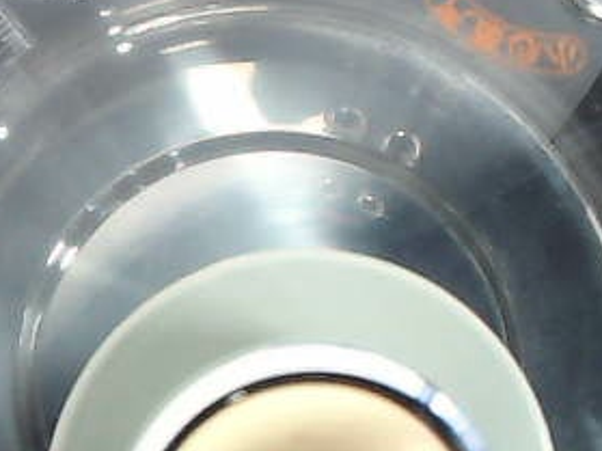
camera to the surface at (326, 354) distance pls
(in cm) Somewhere near 11.2 cm.
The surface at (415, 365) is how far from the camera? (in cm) Estimated at 12.9 cm.
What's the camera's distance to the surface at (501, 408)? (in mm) The camera is 137 mm from the surface at (501, 408).
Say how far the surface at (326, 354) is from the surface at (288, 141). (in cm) The distance is about 15.8 cm.
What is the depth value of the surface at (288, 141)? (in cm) It's about 26.5 cm away.
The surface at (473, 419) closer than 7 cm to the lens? No.
